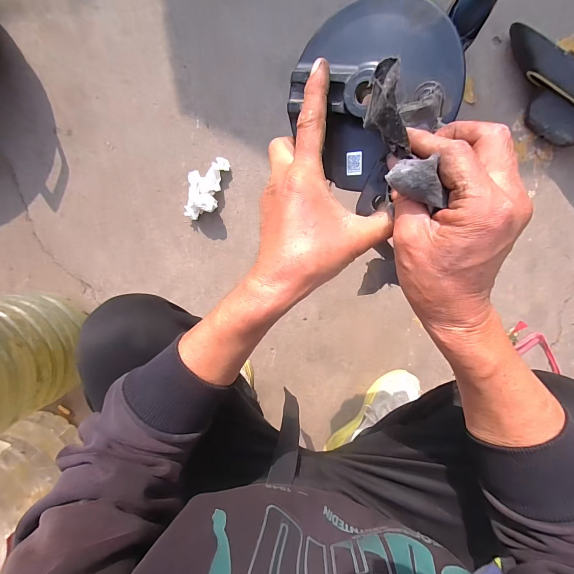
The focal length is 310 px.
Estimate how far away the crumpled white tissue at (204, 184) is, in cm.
62.4
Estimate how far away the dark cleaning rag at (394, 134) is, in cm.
19.7
